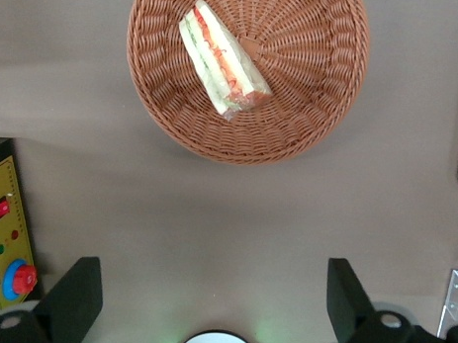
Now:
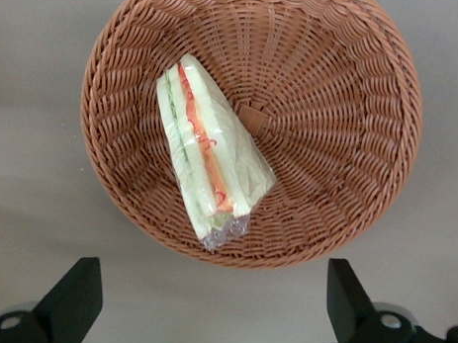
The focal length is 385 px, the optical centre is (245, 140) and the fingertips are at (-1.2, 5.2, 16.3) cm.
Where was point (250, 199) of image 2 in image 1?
[253, 84]
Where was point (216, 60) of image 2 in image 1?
[219, 4]
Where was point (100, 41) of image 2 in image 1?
out of view
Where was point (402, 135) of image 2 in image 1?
[356, 42]
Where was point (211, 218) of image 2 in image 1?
[227, 98]
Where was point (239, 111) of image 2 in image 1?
[240, 40]
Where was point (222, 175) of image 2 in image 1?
[232, 69]
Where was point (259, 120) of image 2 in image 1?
[255, 46]
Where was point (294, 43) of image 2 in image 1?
out of view
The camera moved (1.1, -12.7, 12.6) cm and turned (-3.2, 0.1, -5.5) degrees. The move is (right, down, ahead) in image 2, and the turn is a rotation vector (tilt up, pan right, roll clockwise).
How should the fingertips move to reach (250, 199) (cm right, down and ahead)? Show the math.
Match in image 1: (253, 84)
Lens distortion: small
Corrected for the turn = (253, 84) rotated by (3.2, -0.1, 5.5) degrees = (259, 63)
Parallax in y = 63 - 199 = -136 px
Pixels from centre = 63 - 140 = -77 px
Depth = (focal length · move down - pixels from centre · move ahead) / parallax = (385 · (-12.7) - (-77) · 12.6) / (-136) = (-4889.5 - (-970.2)) / (-136) = -3919.3 / (-136) = 28.8 cm
Right of the camera = (x - centre x) · depth / focal length = (250 - 245) · 28.8 / 385 = 0.4 cm
Down from the camera = (y - centre y) · depth / focal length = (199 - 140) · 28.8 / 385 = 4.4 cm
From the fingertips = (right, down, depth) - fingertips = (0.4, 4.4, 28.8) - (-1.2, 5.2, 16.3) = (1.6, -0.8, 12.5) cm
Between the fingers? no
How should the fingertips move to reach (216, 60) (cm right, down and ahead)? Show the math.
Match in image 1: (219, 4)
Lens distortion: small
Corrected for the turn = (219, 4) rotated by (3.2, -0.1, 5.5) degrees = (232, -23)
Parallax in y = -23 - 60 = -83 px
Pixels from centre = -23 - 140 = -163 px
Depth = (focal length · move down - pixels from centre · move ahead) / parallax = (385 · (-12.7) - (-163) · 12.6) / (-83) = (-4889.5 - (-2053.8)) / (-83) = -2835.7 / (-83) = 34.2 cm
Right of the camera = (x - centre x) · depth / focal length = (216 - 245) · 34.2 / 385 = -2.6 cm
Down from the camera = (y - centre y) · depth / focal length = (60 - 140) · 34.2 / 385 = -7.1 cm
From the fingertips = (right, down, depth) - fingertips = (-2.6, -7.1, 34.2) - (-1.2, 5.2, 16.3) = (-1.4, -12.3, 17.9) cm
Between the fingers? no
